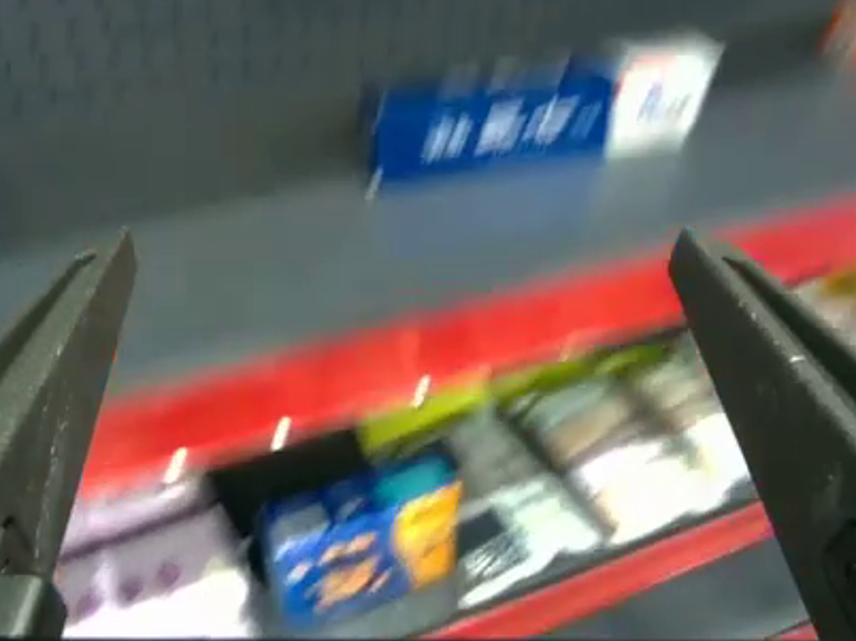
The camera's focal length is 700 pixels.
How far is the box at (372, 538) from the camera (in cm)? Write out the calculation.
True size ≈ 16.7 cm
Opposite edges: (268, 574), (456, 510)
Apparent size = √((456 - 268)² + (574 - 510)²) = 199 px
Depth = focal length · true size / apparent size = 700 · 16.7 / 199 = 58.7 cm
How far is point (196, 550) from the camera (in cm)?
60.6
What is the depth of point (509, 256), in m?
0.385
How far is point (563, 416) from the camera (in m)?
0.803
